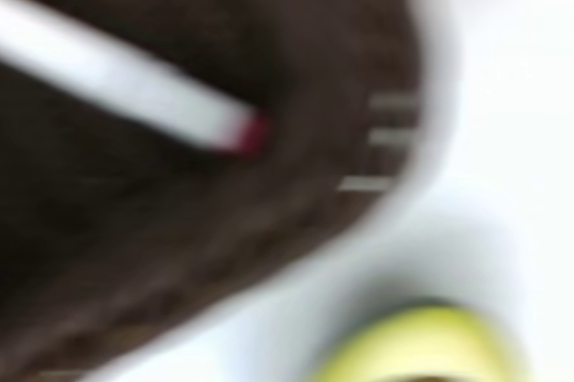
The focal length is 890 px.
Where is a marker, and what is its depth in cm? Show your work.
Position in the image: (43, 43)
Edge pixels: (6, 64), (34, 2)
Span in the image = sqrt((34 - 6)**2 + (64 - 2)**2) = 68 px
Actual span ~ 1.8 cm
Distance = focal length * actual span / span in the image = 890 * 1.8 / 68 = 23.6 cm
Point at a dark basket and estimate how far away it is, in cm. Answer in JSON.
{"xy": [59, 233], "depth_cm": 25.5}
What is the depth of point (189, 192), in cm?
24.7
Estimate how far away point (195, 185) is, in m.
0.25
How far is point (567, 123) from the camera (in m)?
0.26
